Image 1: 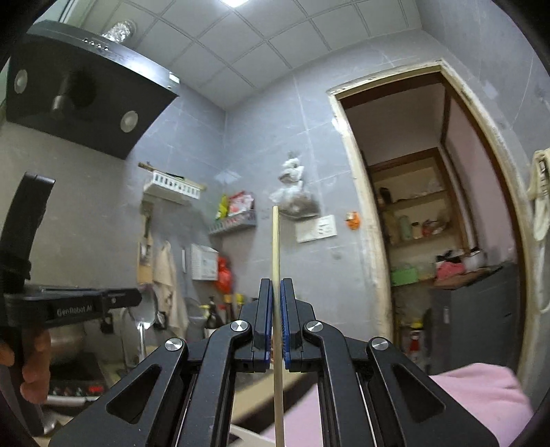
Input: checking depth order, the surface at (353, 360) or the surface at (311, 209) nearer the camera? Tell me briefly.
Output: Going with the surface at (353, 360).
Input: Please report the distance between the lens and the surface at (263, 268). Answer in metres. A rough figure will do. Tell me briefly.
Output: 0.97 meters or so.
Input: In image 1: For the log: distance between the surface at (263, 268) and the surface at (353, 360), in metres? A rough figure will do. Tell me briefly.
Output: ~0.92 meters
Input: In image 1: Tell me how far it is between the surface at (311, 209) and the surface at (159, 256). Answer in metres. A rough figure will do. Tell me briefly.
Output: About 0.67 meters apart.
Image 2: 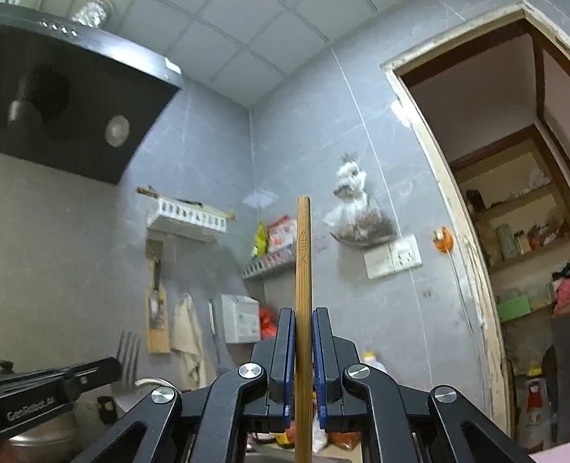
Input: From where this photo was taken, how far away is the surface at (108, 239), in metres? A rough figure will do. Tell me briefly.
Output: Around 0.73 meters.
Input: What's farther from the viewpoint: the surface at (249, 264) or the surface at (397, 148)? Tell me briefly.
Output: The surface at (249, 264) is farther.
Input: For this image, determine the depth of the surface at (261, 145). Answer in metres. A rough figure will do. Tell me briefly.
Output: About 1.37 meters from the camera.
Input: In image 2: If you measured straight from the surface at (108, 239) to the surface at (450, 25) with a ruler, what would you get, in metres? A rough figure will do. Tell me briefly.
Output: roughly 1.45 meters
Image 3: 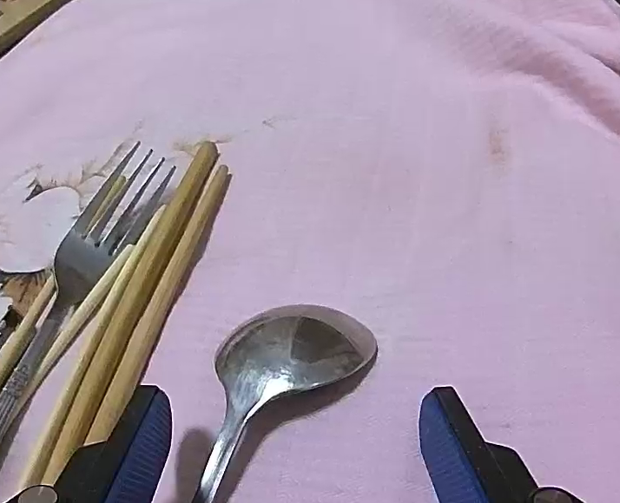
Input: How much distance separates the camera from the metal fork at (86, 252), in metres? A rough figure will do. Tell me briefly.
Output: That's 0.20 meters.
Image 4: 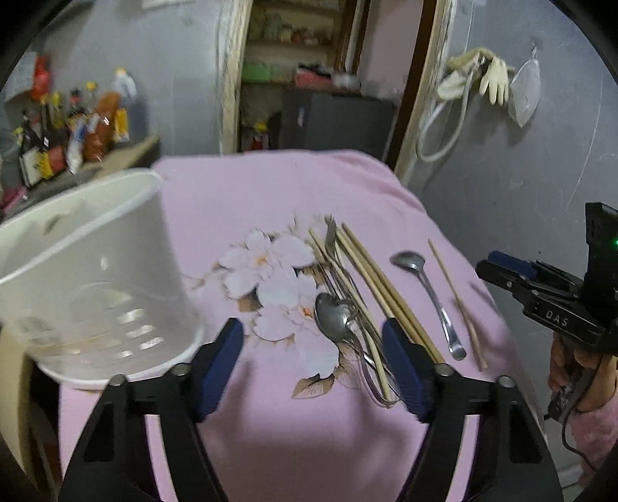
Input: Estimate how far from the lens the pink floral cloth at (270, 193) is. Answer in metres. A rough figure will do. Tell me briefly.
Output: The pink floral cloth at (270, 193) sits about 0.33 meters away.
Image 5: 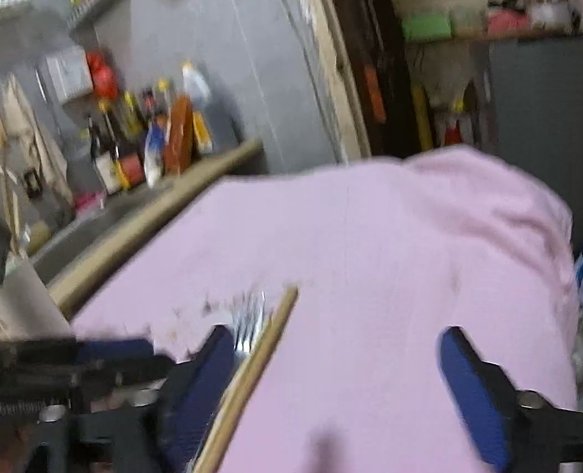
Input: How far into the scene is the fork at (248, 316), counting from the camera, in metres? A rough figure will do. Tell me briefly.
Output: The depth is 0.27 meters.
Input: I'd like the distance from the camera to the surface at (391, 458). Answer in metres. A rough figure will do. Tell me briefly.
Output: That's 0.13 meters.
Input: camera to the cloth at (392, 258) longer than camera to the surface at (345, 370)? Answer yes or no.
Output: Yes.
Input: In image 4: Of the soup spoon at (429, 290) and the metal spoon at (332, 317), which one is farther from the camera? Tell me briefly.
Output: My answer is the soup spoon.
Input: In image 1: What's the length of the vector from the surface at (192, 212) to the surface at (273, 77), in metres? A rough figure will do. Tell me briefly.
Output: About 1.05 meters, straight-line.
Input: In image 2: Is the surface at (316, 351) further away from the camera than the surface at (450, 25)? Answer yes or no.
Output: No.
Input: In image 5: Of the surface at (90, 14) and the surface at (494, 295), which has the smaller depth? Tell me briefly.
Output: It's the surface at (494, 295).
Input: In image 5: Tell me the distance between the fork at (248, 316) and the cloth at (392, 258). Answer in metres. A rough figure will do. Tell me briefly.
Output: It's about 0.13 meters.
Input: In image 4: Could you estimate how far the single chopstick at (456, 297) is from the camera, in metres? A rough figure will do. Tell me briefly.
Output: The camera is 0.23 meters from the single chopstick at (456, 297).
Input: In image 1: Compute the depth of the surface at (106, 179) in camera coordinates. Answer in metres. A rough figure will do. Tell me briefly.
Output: Around 0.66 meters.
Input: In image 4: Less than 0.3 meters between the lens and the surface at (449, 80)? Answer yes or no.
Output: No.
